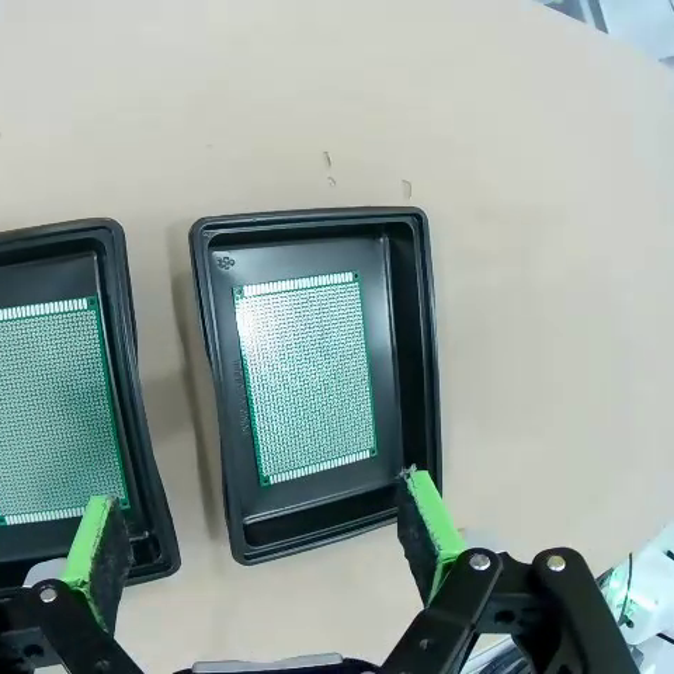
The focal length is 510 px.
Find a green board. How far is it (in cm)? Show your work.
Pixel: (304, 374)
Edge pixels: (294, 279), (322, 471)
Size in the image = √((322 - 294)² + (471 - 279)²) = 194 px
True size ≈ 12.0 cm
Depth = focal length · true size / size in the image = 510 · 12.0 / 194 = 31.5 cm
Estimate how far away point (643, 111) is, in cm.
40.9
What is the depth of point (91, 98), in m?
0.245
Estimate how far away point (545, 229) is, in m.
0.360
